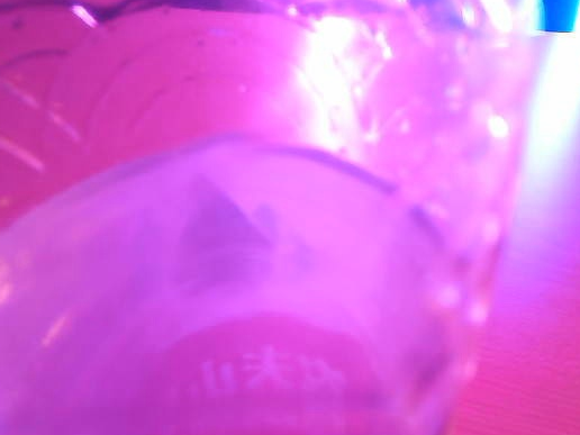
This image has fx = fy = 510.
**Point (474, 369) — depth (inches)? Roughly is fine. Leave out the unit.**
8

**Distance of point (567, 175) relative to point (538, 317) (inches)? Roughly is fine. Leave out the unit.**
6

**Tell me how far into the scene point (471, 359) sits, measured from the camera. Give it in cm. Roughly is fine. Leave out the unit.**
21

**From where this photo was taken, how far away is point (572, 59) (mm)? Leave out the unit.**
528

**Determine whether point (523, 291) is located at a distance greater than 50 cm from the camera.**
no

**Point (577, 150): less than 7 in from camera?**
no

